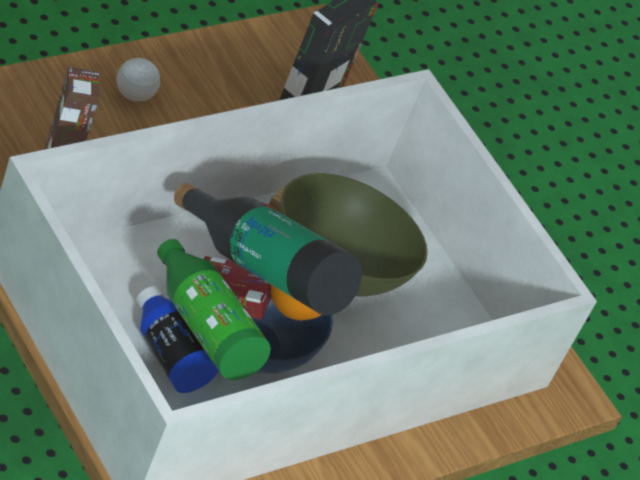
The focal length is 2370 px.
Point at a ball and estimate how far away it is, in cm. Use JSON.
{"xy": [138, 79], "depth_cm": 306.1}
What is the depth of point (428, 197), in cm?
308.6
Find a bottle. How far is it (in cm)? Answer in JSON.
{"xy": [213, 313], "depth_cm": 266.8}
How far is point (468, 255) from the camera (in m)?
3.037
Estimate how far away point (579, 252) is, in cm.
454.4
